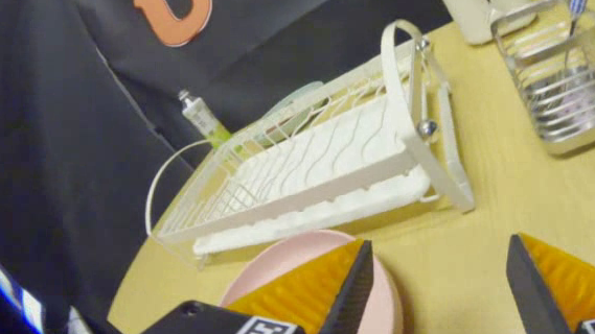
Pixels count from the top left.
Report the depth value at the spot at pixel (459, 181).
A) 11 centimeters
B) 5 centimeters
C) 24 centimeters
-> C
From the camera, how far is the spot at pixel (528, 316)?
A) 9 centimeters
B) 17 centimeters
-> A
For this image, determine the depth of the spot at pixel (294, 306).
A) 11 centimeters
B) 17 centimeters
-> A
